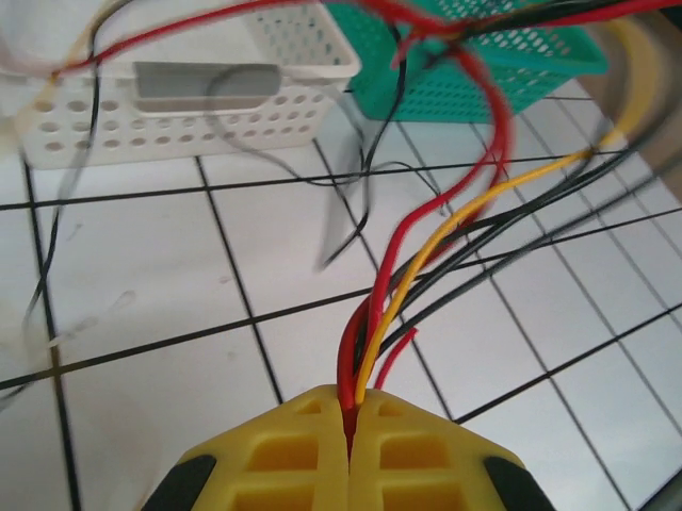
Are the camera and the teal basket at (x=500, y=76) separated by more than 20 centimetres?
yep
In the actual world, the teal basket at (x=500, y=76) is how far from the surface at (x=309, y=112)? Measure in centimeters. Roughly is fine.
Roughly 18 centimetres in a straight line.
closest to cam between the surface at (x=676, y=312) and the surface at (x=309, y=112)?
the surface at (x=309, y=112)
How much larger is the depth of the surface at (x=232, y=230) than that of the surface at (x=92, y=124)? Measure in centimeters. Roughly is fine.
The surface at (x=232, y=230) sits 5 centimetres further back.
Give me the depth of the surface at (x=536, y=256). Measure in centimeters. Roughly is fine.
The camera is 38 centimetres from the surface at (x=536, y=256).
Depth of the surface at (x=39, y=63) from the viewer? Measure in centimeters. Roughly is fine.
About 19 centimetres.
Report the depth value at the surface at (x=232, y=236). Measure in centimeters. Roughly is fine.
28 centimetres, roughly.
